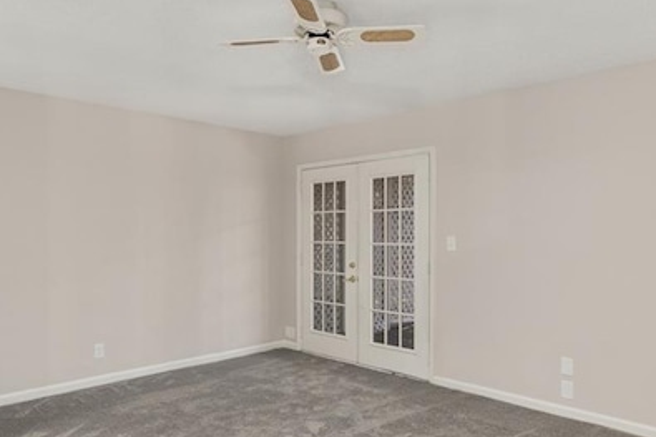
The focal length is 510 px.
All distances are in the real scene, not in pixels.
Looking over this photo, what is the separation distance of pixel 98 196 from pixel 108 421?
1876 mm

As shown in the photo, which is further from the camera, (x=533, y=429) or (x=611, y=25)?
(x=533, y=429)

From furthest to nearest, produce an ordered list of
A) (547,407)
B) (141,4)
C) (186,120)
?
(186,120)
(547,407)
(141,4)

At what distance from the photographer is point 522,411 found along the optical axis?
3794 mm

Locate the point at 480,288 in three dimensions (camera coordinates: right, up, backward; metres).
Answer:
(1.23, -0.57, -4.22)

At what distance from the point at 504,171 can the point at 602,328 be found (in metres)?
1.33

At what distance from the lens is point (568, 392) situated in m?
3.71

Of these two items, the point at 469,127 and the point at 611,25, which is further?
the point at 469,127

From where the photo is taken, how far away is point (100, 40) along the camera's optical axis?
2.92m

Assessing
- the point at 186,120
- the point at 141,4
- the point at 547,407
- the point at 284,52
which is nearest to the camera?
the point at 141,4

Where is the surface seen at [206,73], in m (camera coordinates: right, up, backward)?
(-0.85, 1.00, -3.56)

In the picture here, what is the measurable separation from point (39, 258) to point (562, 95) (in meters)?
4.14

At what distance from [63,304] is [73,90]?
5.61 feet

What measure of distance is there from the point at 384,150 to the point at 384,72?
139cm

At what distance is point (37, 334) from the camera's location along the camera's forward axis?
3844mm

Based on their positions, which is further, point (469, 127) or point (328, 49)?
point (469, 127)

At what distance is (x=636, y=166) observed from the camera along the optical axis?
3494mm

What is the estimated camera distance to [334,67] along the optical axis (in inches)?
112

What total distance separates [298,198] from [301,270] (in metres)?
0.80

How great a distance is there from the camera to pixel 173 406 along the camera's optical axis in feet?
12.1

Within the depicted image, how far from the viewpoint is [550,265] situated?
3.86m

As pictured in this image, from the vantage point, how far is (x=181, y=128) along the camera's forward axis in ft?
16.1

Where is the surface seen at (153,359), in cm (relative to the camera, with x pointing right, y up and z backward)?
(-163, -132, -458)
